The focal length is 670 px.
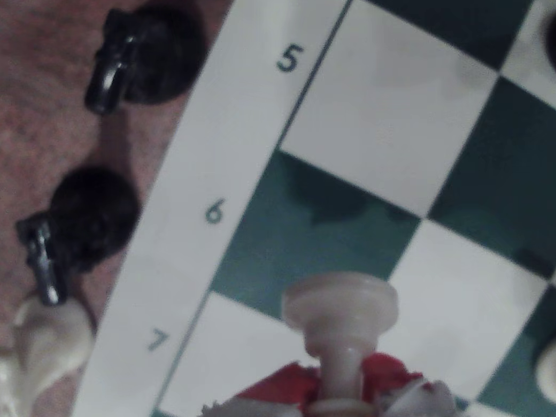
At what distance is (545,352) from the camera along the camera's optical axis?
0.505ft

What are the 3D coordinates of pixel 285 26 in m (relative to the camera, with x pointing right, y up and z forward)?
(0.001, 0.039, 0.137)

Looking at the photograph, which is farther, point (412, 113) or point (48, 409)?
point (48, 409)

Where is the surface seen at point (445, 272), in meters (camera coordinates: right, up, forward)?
(0.039, -0.015, 0.151)

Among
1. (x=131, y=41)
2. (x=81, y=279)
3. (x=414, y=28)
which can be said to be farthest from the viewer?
(x=81, y=279)

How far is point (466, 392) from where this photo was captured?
0.525 feet

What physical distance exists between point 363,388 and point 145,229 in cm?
7.3

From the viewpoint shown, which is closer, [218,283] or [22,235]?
[22,235]

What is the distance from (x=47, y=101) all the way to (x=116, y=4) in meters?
0.028

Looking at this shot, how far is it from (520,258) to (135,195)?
92 millimetres

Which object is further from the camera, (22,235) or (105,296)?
(105,296)

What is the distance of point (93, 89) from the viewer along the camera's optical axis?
0.354 ft

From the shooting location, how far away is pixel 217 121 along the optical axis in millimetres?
143

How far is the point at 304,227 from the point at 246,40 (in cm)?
4.4

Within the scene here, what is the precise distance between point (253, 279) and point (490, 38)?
0.078m

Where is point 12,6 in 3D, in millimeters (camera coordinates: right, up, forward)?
(-63, 49, 138)

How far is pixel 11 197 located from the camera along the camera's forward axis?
15.1 cm

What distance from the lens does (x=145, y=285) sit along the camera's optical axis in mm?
155

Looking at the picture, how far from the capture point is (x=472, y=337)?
156 millimetres

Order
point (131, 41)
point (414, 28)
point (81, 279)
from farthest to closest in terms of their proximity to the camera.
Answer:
point (81, 279) > point (414, 28) > point (131, 41)

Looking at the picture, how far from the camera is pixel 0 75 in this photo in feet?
0.468

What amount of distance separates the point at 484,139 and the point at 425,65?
21 millimetres

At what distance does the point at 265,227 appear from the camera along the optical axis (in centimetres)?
15.0
